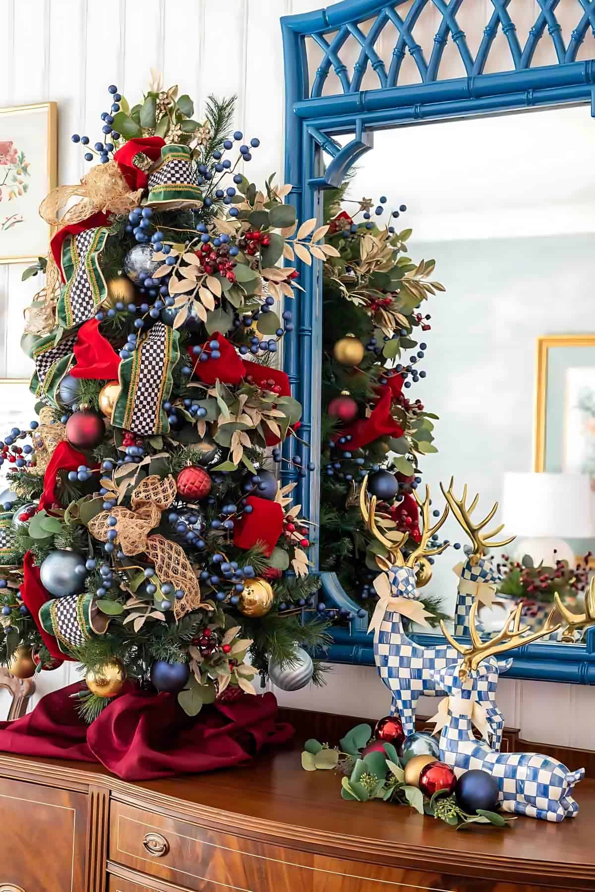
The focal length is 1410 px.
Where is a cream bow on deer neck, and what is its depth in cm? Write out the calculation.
Location: (395, 605)
Edges: (374, 587), (429, 623)
Apparent span = √((429 − 374)² + (623 − 587)²) = 66 px
Actual span ≈ 9.8 cm
Distance = focal length × actual span ÷ apparent span = 1410 × 9.8 ÷ 66 = 209.4 cm
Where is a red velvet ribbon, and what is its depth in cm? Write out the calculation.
Location: (35, 602)
Edges: (25, 555), (61, 662)
Apparent span = √((61 − 25)² + (662 − 555)²) = 113 px
Actual span ≈ 16.6 cm
Distance = focal length × actual span ÷ apparent span = 1410 × 16.6 ÷ 113 = 207.1 cm
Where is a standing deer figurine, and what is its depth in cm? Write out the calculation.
Location: (389, 624)
Edges: (365, 480), (413, 732)
Apparent span = √((413 − 365)² + (732 − 480)²) = 257 px
Actual span ≈ 37.8 cm
Distance = focal length × actual span ÷ apparent span = 1410 × 37.8 ÷ 257 = 207.4 cm
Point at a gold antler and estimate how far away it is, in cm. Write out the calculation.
Location: (497, 640)
Edges: (455, 649), (559, 622)
Apparent span = √((559 − 455)² + (649 − 622)²) = 107 px
Actual span ≈ 14.8 cm
Distance = focal length × actual span ÷ apparent span = 1410 × 14.8 ÷ 107 = 195.0 cm
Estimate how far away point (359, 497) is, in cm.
230.5
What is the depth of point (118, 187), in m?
2.097
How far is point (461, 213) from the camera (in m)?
2.269
